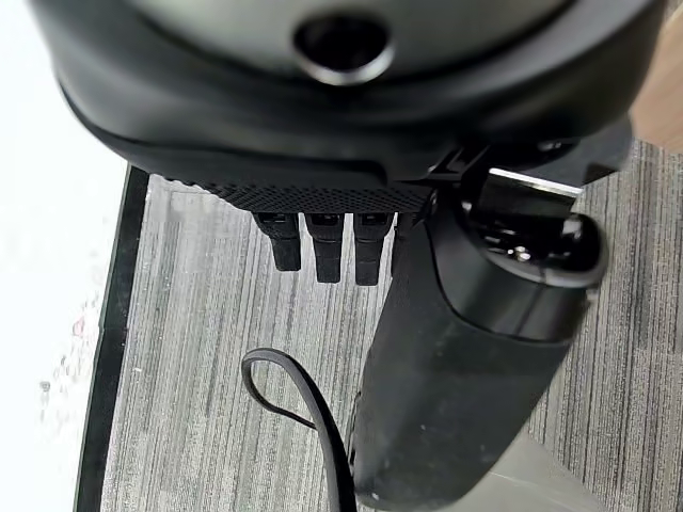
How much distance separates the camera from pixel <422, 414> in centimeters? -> 6.2 cm
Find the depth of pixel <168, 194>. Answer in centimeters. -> 63.2 cm
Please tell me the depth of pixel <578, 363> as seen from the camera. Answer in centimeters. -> 49.5 cm
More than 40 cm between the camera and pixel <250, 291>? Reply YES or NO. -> YES
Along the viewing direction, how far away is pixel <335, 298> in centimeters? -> 55.9 cm
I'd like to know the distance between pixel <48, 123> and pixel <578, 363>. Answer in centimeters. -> 86.9 cm
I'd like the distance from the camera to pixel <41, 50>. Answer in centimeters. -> 45.8 cm
